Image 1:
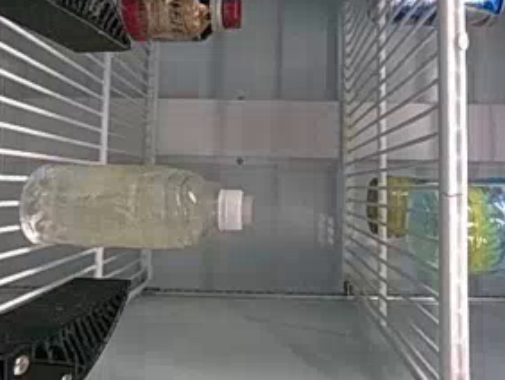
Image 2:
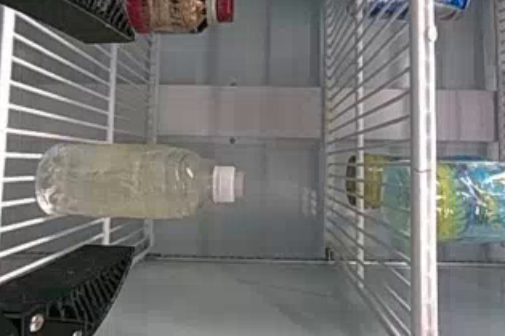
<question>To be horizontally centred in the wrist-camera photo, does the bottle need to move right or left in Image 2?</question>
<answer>right</answer>
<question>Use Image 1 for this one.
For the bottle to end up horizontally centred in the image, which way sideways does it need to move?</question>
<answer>right</answer>
